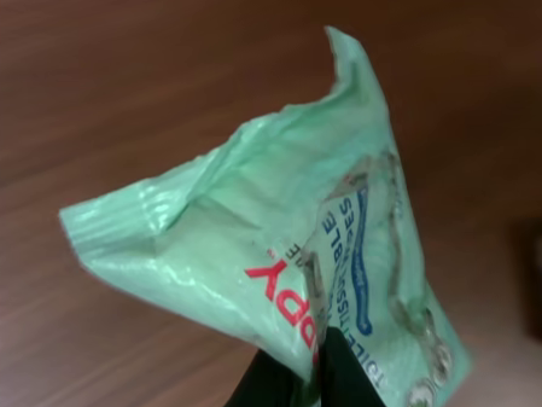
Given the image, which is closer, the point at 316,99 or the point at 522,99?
the point at 316,99

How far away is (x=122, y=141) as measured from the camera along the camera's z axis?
21.6cm

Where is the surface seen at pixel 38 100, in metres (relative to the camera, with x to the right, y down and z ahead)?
(-0.120, -0.053, 0.213)

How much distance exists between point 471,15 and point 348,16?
93 millimetres

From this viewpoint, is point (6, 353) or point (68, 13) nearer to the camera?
point (6, 353)

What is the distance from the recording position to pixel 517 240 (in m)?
0.24

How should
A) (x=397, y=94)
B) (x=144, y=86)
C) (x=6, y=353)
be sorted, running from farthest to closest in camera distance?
(x=397, y=94), (x=144, y=86), (x=6, y=353)

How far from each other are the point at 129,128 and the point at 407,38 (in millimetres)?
183

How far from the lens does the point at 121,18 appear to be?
22.6cm

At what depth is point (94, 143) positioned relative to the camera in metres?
0.21

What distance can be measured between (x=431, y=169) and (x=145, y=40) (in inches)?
7.30

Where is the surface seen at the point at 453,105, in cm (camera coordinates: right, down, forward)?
(12.1, -6.5, 24.8)

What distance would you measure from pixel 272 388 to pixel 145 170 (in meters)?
0.17

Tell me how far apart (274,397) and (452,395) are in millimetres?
202

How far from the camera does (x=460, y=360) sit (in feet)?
0.72

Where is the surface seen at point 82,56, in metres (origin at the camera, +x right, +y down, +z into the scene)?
(-0.101, -0.079, 0.219)

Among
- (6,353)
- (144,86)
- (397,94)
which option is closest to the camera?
(6,353)

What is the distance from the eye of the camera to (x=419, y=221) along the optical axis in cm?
23.1

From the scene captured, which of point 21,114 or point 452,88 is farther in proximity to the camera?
point 452,88

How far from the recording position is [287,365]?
7.2cm

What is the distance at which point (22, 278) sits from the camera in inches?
7.84

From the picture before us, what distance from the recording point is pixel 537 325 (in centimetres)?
23.0

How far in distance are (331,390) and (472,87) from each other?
0.828 feet
